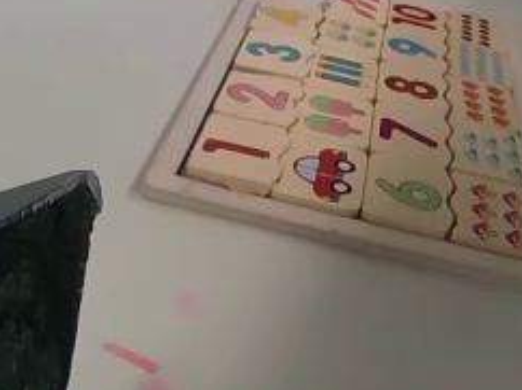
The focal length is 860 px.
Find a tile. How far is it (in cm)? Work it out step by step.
Location: (236, 151)
Edges: (195, 142), (278, 164)
Size in the image = sqrt((278 - 195)^2 + (164 - 142)^2) = 86 px
True size: about 2.7 cm
Distance from the camera = focal length * true size / size in the image = 860 * 2.7 / 86 = 27.0 cm
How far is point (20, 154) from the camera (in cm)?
24.0
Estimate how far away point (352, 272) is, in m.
0.232
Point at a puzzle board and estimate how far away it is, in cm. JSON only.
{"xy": [352, 117], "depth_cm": 30.4}
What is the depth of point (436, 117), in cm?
31.9
